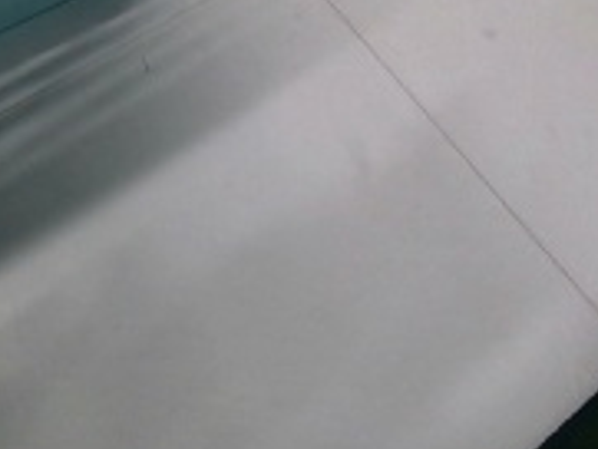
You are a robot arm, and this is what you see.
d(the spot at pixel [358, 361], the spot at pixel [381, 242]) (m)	0.023
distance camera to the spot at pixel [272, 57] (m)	0.149
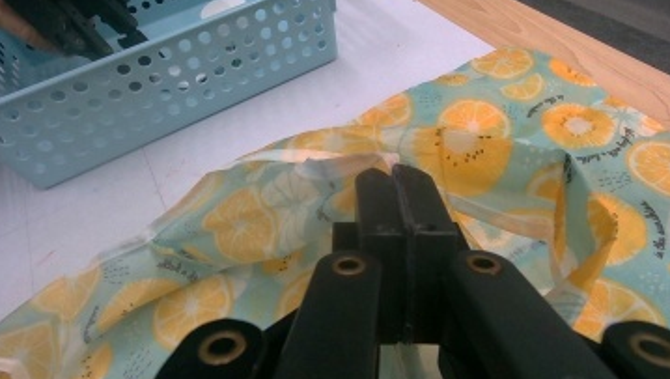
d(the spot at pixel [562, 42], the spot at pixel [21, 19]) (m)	0.448
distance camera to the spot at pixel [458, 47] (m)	0.356
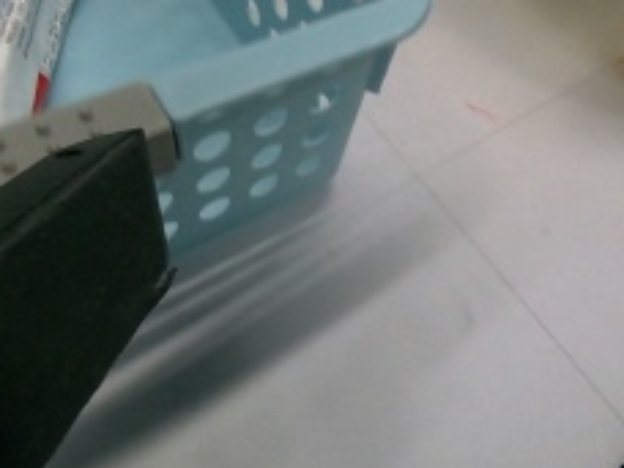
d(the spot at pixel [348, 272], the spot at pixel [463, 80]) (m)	0.096
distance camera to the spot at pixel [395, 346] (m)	0.175
